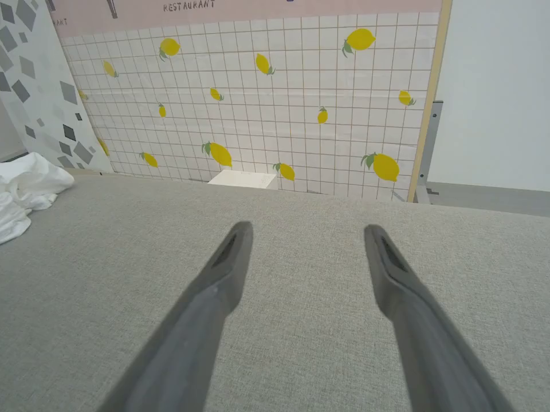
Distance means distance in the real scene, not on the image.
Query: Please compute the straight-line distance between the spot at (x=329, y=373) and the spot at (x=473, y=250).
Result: ~21.9 cm.
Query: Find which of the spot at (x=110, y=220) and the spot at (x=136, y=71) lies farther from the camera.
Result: The spot at (x=136, y=71).
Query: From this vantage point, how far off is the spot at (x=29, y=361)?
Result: ~24.1 cm.
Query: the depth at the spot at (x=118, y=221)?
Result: ~41.0 cm.
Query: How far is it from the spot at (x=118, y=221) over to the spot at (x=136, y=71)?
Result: ~82.8 cm.
